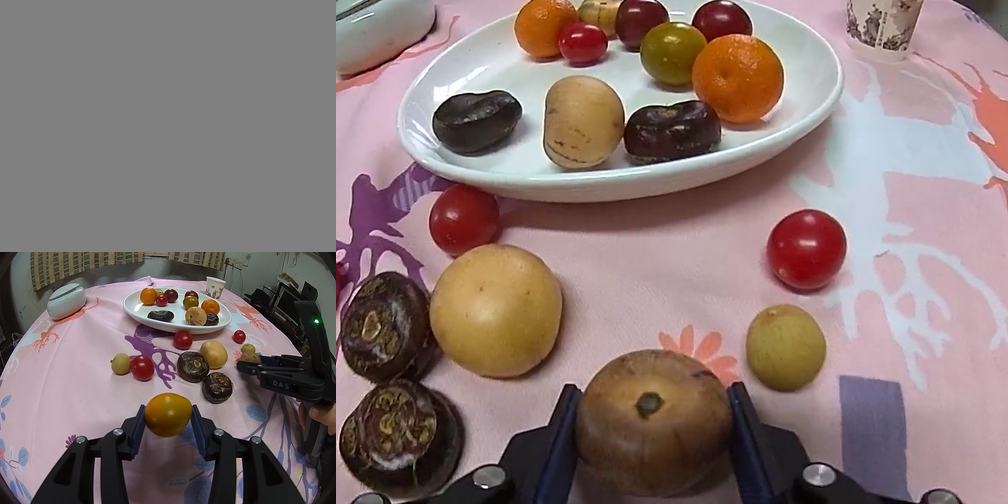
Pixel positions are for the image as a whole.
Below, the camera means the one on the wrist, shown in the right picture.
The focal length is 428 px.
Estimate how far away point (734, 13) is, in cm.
22.5
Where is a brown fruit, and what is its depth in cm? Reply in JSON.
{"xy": [655, 419], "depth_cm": 9.8}
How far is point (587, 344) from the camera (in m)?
0.145
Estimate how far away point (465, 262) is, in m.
0.130
